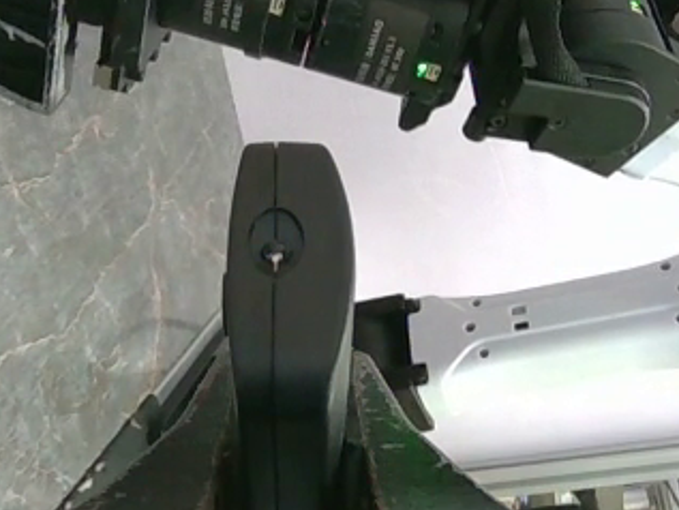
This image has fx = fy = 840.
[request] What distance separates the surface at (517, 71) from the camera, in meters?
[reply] 0.282 meters
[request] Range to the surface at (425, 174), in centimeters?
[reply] 81.7 centimeters
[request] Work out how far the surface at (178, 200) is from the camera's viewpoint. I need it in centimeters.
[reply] 58.2 centimeters
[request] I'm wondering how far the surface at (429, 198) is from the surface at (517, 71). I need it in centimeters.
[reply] 54.5 centimeters
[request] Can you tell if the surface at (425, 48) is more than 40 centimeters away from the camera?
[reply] no
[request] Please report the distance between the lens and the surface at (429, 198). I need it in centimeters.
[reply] 82.7 centimeters
